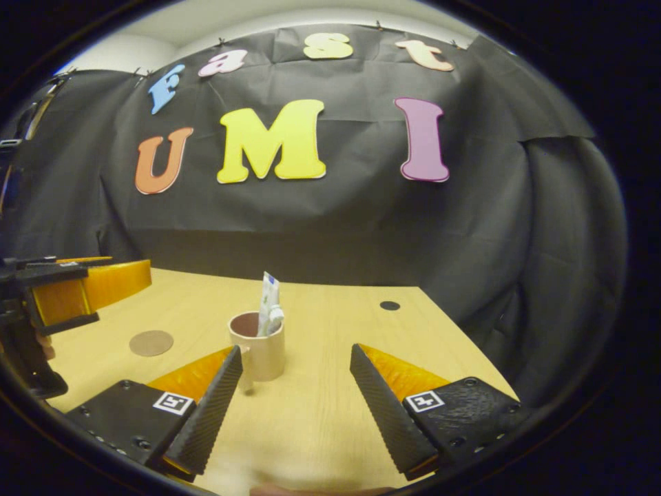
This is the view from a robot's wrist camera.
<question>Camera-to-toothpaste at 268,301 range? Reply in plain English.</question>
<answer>About 0.263 meters.</answer>
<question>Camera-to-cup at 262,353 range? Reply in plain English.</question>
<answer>About 0.249 meters.</answer>
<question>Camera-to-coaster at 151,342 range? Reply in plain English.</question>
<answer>About 0.286 meters.</answer>
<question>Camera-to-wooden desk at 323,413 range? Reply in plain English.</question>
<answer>About 0.209 meters.</answer>
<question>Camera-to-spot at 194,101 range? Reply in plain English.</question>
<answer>About 0.580 meters.</answer>
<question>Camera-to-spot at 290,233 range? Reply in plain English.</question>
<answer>About 0.651 meters.</answer>
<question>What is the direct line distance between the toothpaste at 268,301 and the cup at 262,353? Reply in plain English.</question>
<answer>That's roughly 0.081 meters.</answer>
